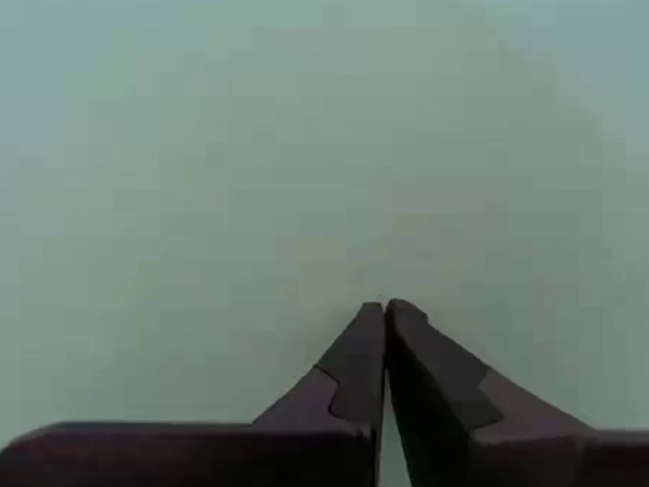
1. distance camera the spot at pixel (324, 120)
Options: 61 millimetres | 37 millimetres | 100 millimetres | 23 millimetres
100 millimetres
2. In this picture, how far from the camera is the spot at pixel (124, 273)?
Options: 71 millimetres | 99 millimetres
99 millimetres
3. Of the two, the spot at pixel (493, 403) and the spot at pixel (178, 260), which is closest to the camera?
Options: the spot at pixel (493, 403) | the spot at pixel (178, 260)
the spot at pixel (493, 403)
